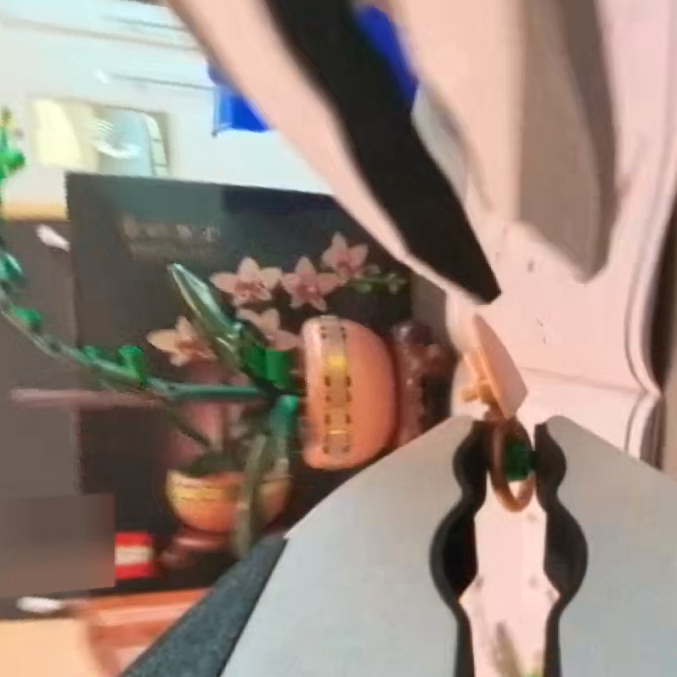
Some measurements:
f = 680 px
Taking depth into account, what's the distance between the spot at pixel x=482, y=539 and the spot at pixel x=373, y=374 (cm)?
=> ~10cm.
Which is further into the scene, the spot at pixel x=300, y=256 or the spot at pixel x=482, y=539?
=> The spot at pixel x=300, y=256.
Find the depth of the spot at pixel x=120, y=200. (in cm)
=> ~45cm.
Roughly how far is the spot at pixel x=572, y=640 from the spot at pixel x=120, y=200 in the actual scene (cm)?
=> ~42cm.
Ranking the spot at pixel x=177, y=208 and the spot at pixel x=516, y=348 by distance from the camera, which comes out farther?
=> The spot at pixel x=177, y=208.
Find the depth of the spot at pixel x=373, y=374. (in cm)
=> ~35cm.
